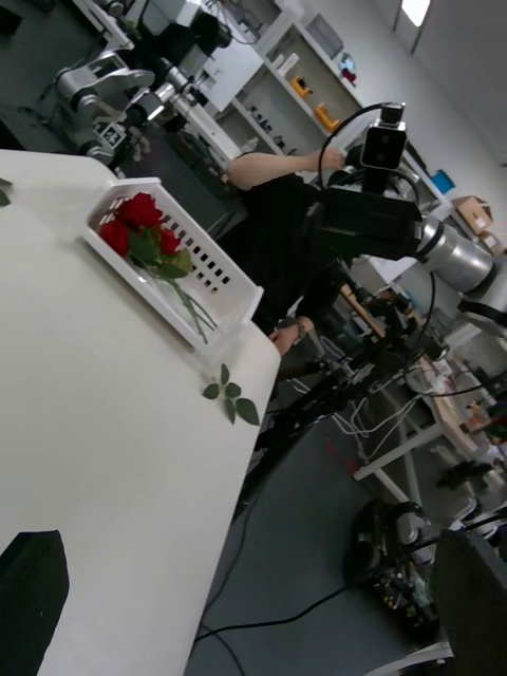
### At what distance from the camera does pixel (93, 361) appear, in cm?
Its depth is about 60.2 cm.

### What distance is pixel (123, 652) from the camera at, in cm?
About 38.6 cm.

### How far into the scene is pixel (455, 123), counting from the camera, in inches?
Approximately 209.3 in.

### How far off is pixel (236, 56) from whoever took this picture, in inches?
104.3 in or so.

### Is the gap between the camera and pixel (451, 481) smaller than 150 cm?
no

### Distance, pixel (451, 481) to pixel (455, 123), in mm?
Best guess: 5059 mm.

